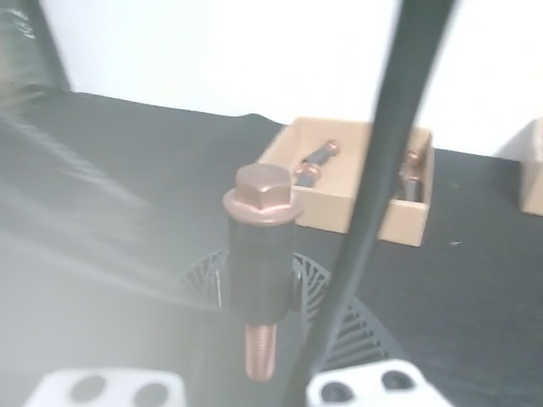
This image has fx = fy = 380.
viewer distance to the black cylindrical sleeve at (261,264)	10.8 cm.
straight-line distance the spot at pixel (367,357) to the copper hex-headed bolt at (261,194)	4.5 cm.
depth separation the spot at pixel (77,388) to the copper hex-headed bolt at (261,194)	2.8 cm.
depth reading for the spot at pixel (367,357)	8.5 cm.
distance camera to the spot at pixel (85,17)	57.0 cm.
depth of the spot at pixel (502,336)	23.7 cm.
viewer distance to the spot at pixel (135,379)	7.3 cm.
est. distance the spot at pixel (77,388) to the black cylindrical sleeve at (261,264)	5.3 cm.
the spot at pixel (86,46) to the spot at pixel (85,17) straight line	4.5 cm.
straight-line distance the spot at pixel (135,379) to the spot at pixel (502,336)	24.1 cm.
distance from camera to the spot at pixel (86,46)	60.0 cm.
